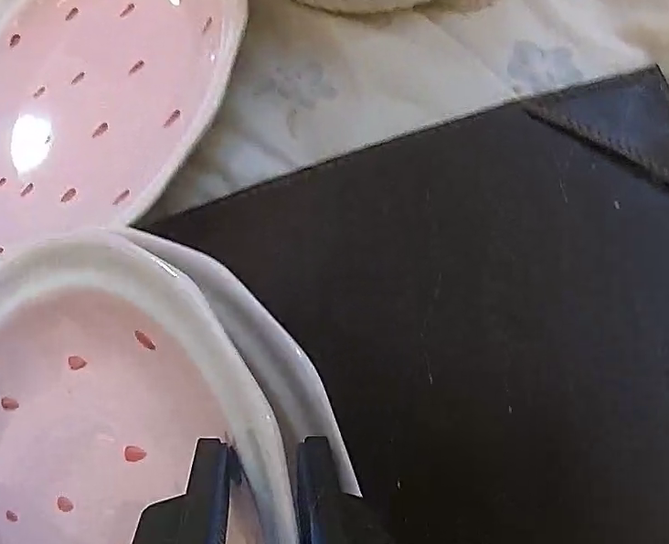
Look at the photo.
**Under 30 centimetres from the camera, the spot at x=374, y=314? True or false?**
True

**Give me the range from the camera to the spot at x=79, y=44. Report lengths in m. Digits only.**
0.246

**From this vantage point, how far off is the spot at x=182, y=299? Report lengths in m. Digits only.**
0.127

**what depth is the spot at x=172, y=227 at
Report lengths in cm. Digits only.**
19.5

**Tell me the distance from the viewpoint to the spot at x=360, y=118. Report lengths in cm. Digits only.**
18.0

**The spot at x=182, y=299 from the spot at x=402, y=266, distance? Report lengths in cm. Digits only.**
6.5

